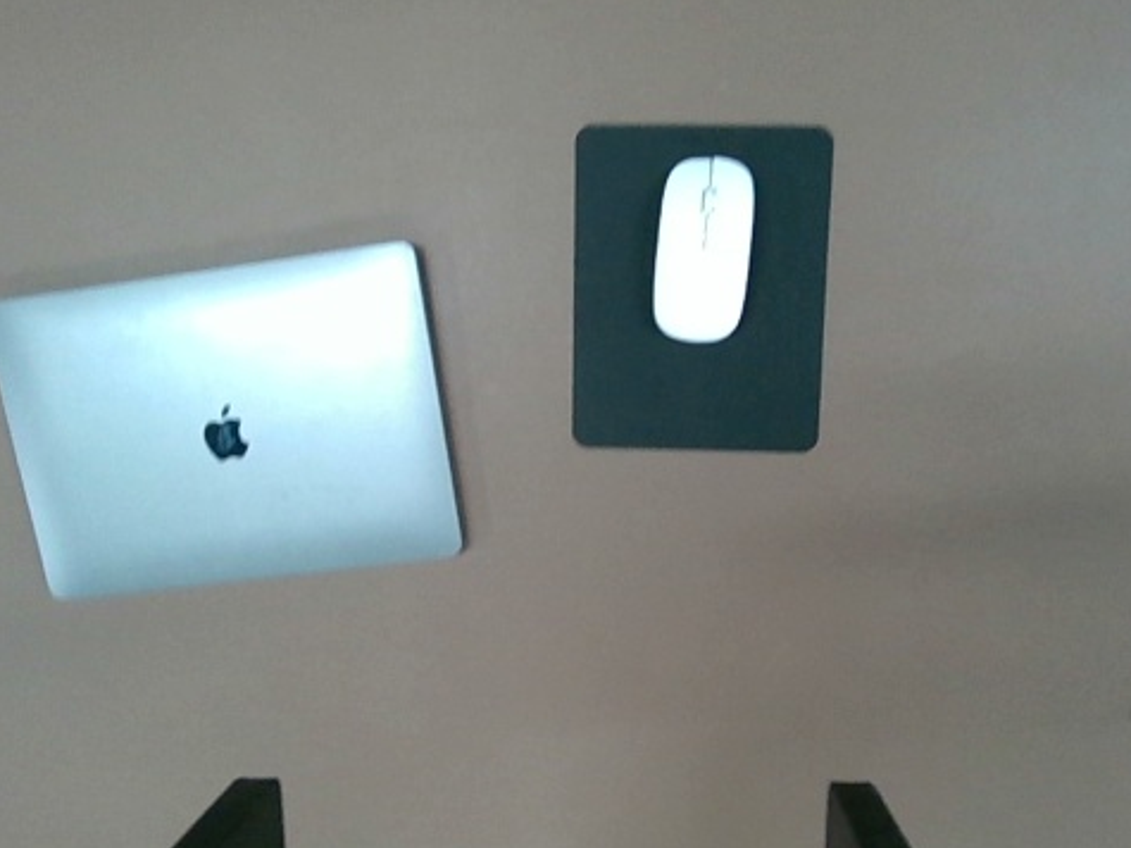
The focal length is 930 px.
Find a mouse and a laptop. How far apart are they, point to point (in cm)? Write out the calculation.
Mouse: at (698, 248), depth: about 58.0 cm
Laptop: at (227, 418), depth: about 62.6 cm
Gap in the image plane: about 33.2 cm
Depth gap = 62.6 - 58.0 = 4.6 cm
Straight-line distance = sqrt(gap in the image plane^2 + depth gap^2) = sqrt(33.2^2 + 4.6^2) = 33.5 cm
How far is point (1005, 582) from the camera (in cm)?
62.9
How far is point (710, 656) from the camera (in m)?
0.65
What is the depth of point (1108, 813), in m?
0.66
